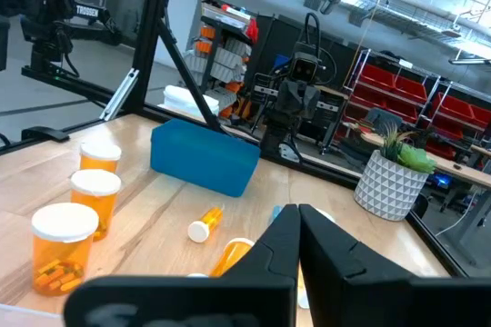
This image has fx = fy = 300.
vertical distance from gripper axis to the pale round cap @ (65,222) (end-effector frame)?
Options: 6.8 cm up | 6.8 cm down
6.8 cm down

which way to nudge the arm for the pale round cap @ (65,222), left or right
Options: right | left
left

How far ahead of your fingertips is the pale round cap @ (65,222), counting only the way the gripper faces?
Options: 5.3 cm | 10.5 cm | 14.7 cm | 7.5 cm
10.5 cm

